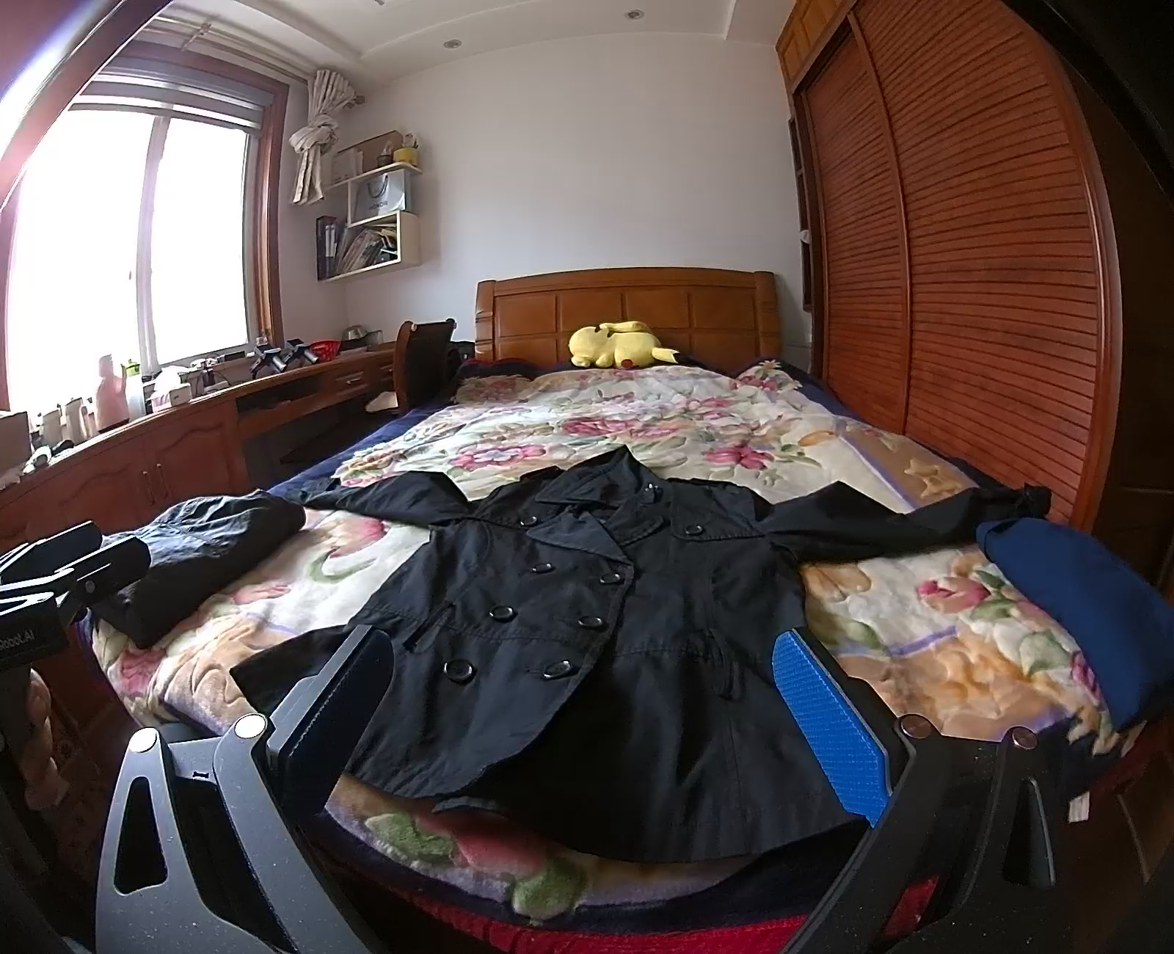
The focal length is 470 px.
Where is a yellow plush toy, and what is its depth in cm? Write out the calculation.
Pixel: (613, 343)
Edge pixels: (568, 346), (659, 343)
Size in the image = √((659 − 568)² + (346 − 343)²) = 91 px
Real size ≈ 37.3 cm
Distance from the camera = focal length × real size ÷ size in the image = 470 × 37.3 ÷ 91 = 192.6 cm
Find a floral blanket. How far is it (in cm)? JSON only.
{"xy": [943, 637], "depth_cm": 31.4}
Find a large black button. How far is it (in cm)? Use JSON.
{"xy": [458, 671], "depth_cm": 35.0}
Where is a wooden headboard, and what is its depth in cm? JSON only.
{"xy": [719, 316], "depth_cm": 189.3}
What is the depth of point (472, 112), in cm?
171.2
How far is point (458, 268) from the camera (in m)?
2.074
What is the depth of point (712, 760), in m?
0.242
